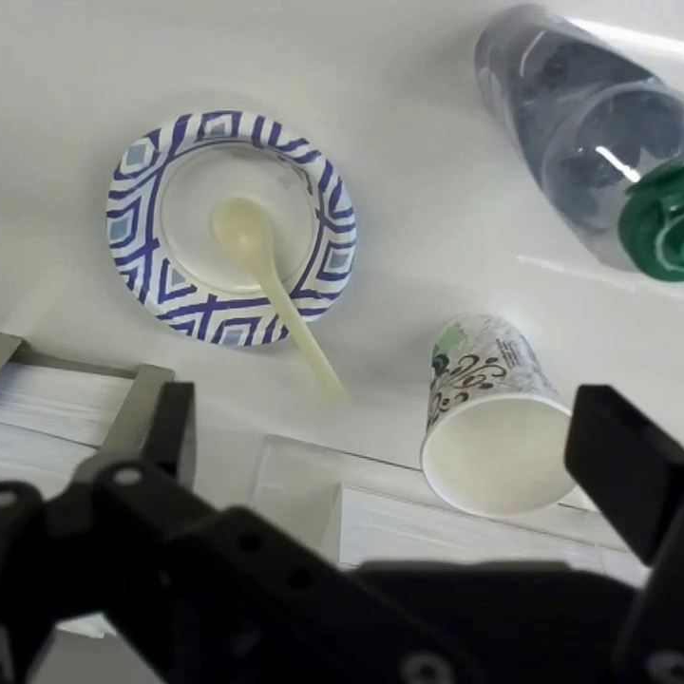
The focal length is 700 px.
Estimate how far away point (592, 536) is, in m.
0.535
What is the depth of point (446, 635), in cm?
7.8
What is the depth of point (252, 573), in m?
0.085
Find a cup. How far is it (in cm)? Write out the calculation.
Pixel: (496, 473)
Opposite edges: (487, 314), (500, 515)
Size in pixels = sqrt((500 - 487)**2 + (515 - 314)**2) = 201 px
True size ~ 12.4 cm
Depth = focal length * true size / size in pixels = 700 * 12.4 / 201 = 43.2 cm
